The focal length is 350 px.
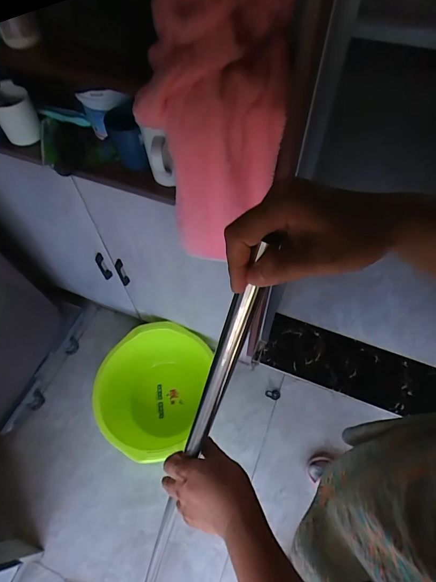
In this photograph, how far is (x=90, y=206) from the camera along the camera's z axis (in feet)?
2.602

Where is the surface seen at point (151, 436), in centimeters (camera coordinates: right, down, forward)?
(-22.3, 48.8, 119.1)

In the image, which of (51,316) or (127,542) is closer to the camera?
(127,542)

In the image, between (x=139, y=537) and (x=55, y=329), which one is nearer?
(x=139, y=537)

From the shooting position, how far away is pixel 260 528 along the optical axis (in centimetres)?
32.8

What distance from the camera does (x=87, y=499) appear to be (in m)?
1.108

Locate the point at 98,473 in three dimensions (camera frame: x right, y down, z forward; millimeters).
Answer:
(-382, 581, 1135)

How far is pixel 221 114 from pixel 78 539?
1219mm

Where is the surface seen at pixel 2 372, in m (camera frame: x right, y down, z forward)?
(-0.721, 0.271, 1.179)

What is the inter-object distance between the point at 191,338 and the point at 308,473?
568 mm

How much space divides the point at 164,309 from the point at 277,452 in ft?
1.984

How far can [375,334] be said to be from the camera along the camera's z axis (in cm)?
131.8

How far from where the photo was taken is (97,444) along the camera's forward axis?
3.845ft

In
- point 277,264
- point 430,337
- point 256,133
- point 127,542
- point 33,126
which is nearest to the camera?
point 277,264

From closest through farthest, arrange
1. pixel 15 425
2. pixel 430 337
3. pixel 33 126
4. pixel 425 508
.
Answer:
1. pixel 425 508
2. pixel 33 126
3. pixel 15 425
4. pixel 430 337

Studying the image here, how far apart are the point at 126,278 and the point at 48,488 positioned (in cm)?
70.7

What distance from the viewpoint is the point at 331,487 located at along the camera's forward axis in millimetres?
799

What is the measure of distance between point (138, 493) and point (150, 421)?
8.40 inches

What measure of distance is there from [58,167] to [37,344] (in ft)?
2.507

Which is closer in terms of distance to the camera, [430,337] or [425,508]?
[425,508]

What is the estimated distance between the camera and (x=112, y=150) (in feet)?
2.241

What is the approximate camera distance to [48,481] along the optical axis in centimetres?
111.6

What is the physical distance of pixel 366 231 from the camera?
223 mm
